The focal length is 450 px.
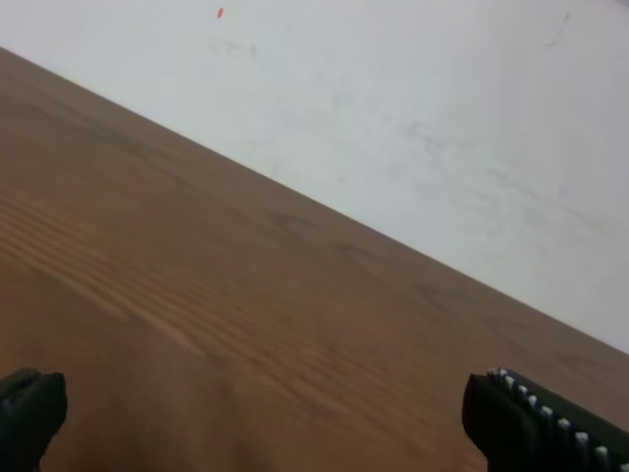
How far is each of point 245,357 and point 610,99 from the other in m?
0.500

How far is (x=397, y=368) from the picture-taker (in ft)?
1.337

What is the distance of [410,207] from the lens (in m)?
0.614

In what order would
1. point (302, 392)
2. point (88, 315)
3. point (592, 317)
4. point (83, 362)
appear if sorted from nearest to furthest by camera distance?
1. point (83, 362)
2. point (88, 315)
3. point (302, 392)
4. point (592, 317)

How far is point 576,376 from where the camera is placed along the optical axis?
554mm

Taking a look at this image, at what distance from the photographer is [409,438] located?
0.346 m

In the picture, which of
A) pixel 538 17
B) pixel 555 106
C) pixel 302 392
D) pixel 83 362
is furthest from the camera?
pixel 555 106

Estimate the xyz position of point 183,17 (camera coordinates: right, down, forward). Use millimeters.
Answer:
(-162, -271, 538)

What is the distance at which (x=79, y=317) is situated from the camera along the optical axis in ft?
0.944

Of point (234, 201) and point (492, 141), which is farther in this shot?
point (492, 141)

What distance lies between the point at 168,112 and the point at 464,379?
48.0 cm

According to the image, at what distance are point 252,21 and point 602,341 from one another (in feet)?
2.125

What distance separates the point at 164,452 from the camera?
0.802 feet

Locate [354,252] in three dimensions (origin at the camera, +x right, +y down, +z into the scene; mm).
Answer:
(46, 20, 554)

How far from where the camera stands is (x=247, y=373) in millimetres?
320

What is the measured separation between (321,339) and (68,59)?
506mm

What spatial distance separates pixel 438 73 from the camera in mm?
542

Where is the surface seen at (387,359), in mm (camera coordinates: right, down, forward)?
(64, 112, 412)

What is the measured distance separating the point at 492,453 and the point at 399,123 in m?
0.510

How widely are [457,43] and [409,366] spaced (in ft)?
1.194

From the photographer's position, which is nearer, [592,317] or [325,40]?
[325,40]

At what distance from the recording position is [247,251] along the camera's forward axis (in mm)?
449

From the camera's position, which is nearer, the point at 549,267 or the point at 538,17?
the point at 538,17
